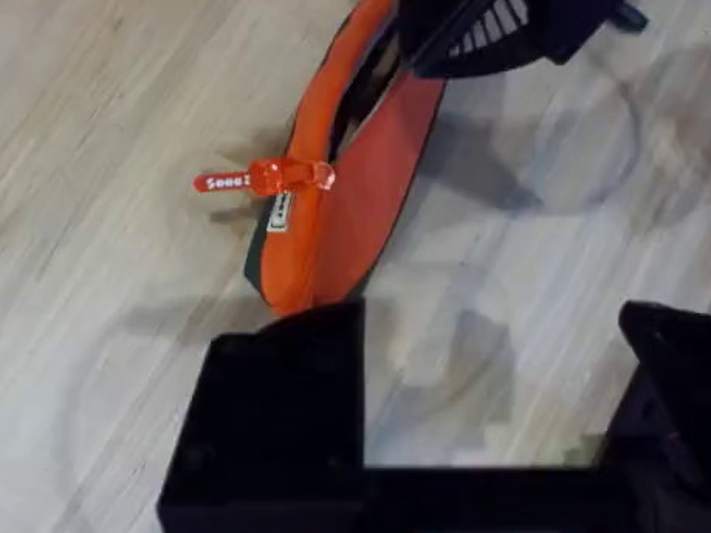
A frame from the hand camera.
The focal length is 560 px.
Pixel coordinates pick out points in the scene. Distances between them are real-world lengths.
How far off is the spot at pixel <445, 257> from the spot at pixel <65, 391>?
Just about 10.2 in.
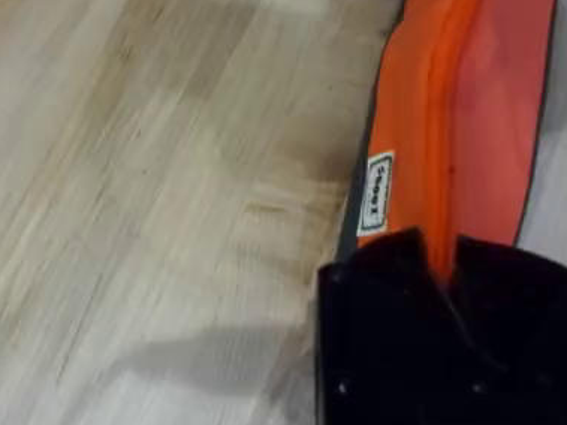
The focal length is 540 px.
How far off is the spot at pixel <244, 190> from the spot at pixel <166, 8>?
Just about 4.8 in.
